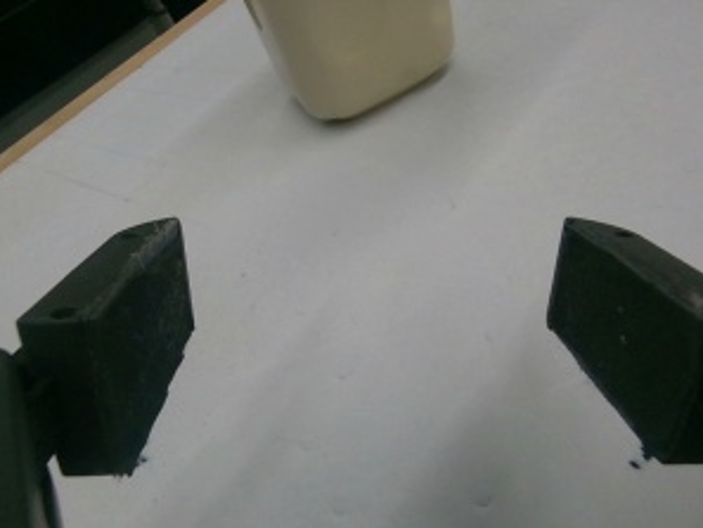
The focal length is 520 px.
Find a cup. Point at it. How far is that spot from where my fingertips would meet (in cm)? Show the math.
Where the fingertips would meet: pixel (368, 262), depth ≈ 10.8 cm
Cup: pixel (358, 48), depth ≈ 22.4 cm
Forward = object depth - fingertip depth = 22.4 - 10.8 = 11.6 cm
Right of the fingertips ≈ 0.1 cm
Down from the fingertips ≈ -9.9 cm
Total distance = √(forward² + right² + down²) = √(11.6² + 0.1² + (-9.9)²) = 15.3 cm
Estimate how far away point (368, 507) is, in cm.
13.0
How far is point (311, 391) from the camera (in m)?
0.158
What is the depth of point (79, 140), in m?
0.349
